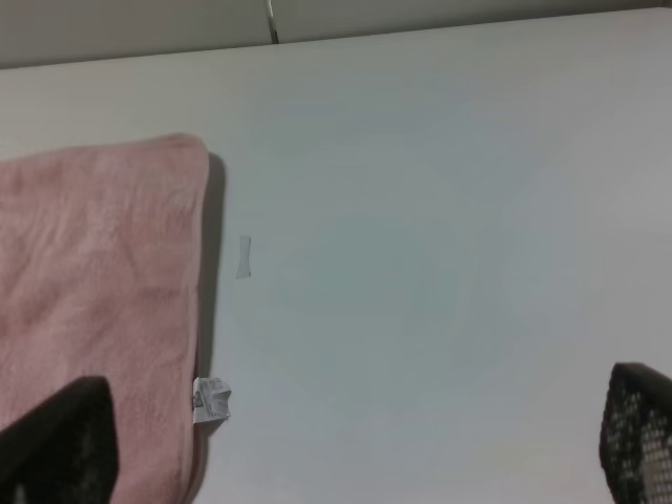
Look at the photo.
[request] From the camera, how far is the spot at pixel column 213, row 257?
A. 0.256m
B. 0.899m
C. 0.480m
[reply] C. 0.480m
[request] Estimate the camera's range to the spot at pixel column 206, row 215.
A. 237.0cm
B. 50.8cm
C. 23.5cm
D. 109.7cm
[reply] B. 50.8cm
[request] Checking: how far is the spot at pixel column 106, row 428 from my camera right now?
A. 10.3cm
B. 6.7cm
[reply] A. 10.3cm
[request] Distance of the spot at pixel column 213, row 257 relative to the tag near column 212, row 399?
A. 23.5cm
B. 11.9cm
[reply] B. 11.9cm
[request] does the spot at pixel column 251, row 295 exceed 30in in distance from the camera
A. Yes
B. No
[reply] B. No
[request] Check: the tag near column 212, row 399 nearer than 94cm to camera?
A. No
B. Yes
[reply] B. Yes
